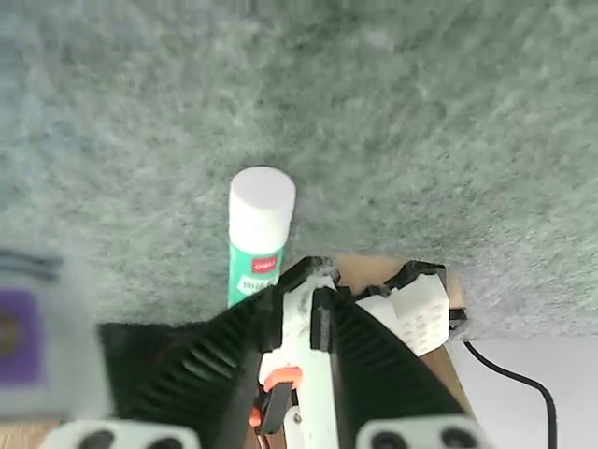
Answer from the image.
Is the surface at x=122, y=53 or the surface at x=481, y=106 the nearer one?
The surface at x=122, y=53
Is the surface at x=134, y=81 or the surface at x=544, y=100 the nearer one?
The surface at x=134, y=81
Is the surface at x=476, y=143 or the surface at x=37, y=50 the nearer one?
The surface at x=37, y=50
